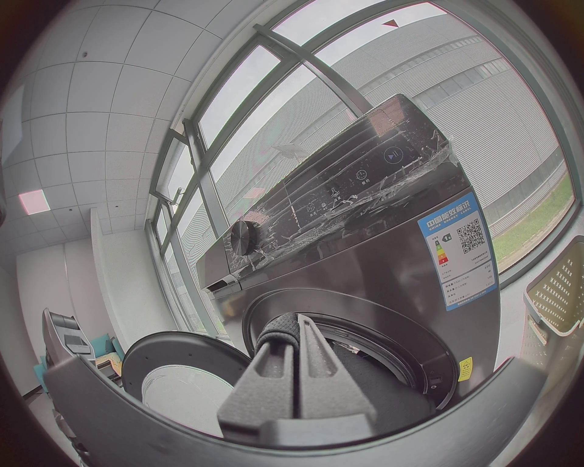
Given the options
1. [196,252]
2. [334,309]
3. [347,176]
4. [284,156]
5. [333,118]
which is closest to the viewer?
[347,176]

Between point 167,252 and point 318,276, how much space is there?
3.774 meters

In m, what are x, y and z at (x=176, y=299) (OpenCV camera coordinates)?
(-2.514, 1.443, 2.793)

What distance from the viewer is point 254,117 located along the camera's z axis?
113.9 cm

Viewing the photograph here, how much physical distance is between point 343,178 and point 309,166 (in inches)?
1.93

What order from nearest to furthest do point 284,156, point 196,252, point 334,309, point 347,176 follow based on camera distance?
point 347,176 → point 334,309 → point 284,156 → point 196,252

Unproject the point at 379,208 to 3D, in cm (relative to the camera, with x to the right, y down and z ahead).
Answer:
(8.4, -2.4, 14.0)

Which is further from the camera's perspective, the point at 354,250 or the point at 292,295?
the point at 292,295

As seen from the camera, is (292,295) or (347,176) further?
(292,295)

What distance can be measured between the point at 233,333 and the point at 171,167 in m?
2.814

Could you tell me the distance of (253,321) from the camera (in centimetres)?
31.9

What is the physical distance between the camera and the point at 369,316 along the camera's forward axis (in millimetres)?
175

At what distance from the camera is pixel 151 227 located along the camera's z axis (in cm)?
298.6

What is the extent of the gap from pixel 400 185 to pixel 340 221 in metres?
0.069

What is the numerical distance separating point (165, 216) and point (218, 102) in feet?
7.157

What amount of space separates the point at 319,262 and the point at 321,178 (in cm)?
10.1

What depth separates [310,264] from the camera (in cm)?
20.2

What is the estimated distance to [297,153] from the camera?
1.002m

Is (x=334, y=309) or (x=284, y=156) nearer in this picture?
(x=334, y=309)

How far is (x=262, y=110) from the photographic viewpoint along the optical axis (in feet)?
3.546

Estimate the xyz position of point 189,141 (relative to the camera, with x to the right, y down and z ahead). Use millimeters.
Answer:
(-1247, -1117, 1549)

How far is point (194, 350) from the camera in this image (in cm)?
28.7

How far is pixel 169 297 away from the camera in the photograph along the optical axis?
274.5 cm
